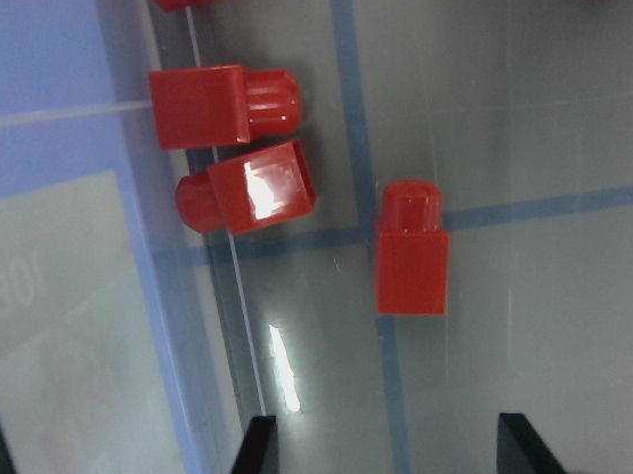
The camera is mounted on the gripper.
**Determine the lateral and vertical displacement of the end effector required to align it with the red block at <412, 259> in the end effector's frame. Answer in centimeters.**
1.6 centimeters to the right, 4.6 centimeters up

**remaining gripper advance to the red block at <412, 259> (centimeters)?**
7.3 centimeters

